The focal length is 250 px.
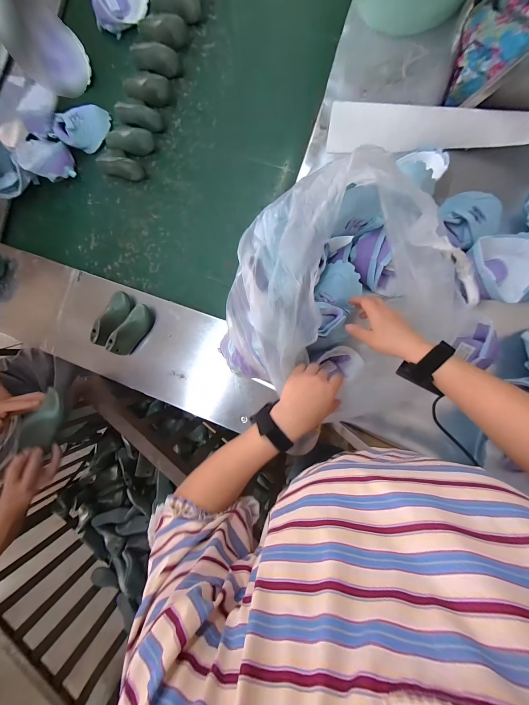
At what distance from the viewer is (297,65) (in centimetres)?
59.9

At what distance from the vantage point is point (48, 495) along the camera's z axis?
94.2 centimetres

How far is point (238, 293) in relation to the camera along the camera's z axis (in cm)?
40.1

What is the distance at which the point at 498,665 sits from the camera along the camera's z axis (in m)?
0.13

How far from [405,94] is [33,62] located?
0.91 metres

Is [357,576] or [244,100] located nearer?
[357,576]

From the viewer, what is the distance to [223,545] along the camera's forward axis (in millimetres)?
277

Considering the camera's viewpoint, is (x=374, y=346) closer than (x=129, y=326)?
Yes

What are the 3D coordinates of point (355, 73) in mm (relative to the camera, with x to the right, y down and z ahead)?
(202, -623, 560)

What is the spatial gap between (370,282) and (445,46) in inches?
21.14

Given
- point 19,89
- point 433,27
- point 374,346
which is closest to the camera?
point 374,346

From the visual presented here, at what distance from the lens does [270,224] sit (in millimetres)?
374

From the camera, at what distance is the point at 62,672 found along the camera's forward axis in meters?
0.72

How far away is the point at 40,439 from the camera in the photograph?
513 mm

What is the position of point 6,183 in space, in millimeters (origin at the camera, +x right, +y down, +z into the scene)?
(-675, -443, 655)

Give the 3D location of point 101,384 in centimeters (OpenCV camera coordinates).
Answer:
(-42.1, 8.2, 64.6)

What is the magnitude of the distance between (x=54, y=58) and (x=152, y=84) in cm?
33.0

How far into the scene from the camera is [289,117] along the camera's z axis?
0.60m

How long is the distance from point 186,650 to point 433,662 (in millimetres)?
162

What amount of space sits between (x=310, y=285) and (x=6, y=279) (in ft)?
2.88

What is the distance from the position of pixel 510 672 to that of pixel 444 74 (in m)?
0.88

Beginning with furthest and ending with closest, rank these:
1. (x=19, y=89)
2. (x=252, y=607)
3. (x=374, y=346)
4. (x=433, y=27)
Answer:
(x=19, y=89) > (x=433, y=27) > (x=374, y=346) > (x=252, y=607)

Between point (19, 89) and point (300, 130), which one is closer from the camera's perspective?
point (300, 130)
